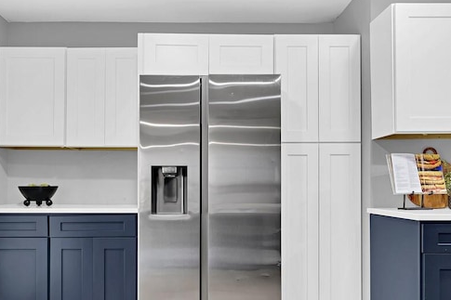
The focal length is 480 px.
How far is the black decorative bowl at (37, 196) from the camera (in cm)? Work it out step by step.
Opposite edges: (18, 188), (58, 188)
Physical size ≈ 31.0 cm
Size in the image = 58 - 18 = 40 px
Depth = focal length × physical size / size in the image = 480 × 31.0 / 40 = 372.0 cm
